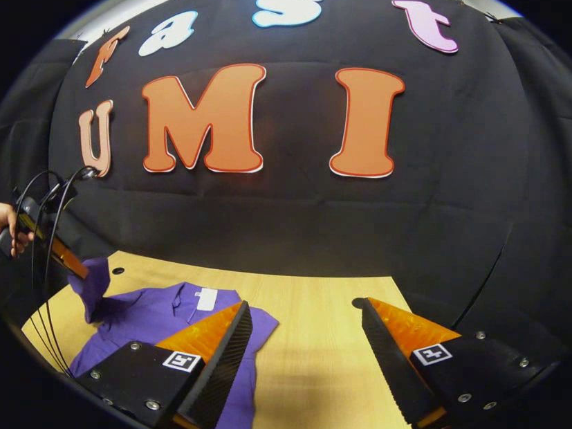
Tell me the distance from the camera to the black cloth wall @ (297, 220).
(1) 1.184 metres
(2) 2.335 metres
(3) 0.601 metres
3

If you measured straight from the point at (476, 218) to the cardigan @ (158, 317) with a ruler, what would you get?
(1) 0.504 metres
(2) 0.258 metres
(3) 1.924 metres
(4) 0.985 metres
4

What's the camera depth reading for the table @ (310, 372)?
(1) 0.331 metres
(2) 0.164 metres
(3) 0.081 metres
1

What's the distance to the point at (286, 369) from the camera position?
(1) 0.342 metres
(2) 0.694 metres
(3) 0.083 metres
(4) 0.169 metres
1

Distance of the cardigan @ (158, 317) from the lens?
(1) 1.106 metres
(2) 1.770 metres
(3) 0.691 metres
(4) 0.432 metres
4

